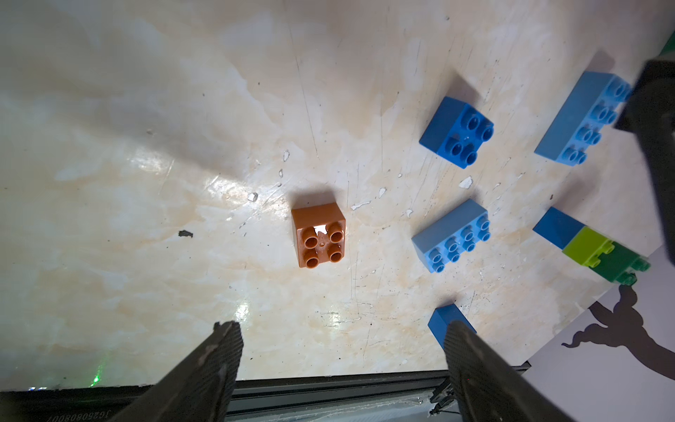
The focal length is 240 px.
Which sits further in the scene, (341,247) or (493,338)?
(493,338)

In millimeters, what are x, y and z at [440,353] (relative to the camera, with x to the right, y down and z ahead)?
(160, 226, 377)

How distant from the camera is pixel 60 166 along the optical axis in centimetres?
10.3

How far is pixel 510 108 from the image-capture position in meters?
0.174

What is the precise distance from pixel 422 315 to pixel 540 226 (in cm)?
16.8

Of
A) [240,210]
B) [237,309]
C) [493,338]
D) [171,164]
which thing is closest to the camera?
[171,164]

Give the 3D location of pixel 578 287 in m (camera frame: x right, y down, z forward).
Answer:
(0.470, 0.157, 0.463)

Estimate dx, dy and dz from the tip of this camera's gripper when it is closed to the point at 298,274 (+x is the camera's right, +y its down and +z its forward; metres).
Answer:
(-0.033, 0.002, 0.089)

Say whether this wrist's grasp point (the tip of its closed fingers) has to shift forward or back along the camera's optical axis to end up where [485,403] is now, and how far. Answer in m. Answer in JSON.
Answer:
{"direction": "back", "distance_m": 0.021}

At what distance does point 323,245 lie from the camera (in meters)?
0.151

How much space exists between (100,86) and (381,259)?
0.198 metres

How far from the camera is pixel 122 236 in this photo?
0.126m

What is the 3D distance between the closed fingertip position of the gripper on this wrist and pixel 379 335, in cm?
21.2

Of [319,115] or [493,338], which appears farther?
[493,338]

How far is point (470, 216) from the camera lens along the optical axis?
7.78 inches

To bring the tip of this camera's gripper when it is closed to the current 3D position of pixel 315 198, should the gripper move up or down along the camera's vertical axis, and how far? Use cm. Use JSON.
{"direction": "up", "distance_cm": 5.3}

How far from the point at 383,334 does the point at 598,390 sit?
701 mm

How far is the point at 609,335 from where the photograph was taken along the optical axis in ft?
1.905

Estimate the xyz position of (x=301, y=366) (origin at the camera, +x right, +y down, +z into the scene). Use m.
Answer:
(-0.041, 0.165, 0.253)

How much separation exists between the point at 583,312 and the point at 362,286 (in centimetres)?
77.2

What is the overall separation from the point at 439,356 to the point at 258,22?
462mm

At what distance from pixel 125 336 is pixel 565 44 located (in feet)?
1.159

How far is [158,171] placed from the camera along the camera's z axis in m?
0.117

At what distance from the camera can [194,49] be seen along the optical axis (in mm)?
99

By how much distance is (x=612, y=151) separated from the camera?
25.5cm

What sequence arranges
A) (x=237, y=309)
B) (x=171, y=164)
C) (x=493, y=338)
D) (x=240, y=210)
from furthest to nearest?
1. (x=493, y=338)
2. (x=237, y=309)
3. (x=240, y=210)
4. (x=171, y=164)

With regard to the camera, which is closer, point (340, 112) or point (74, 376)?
point (340, 112)
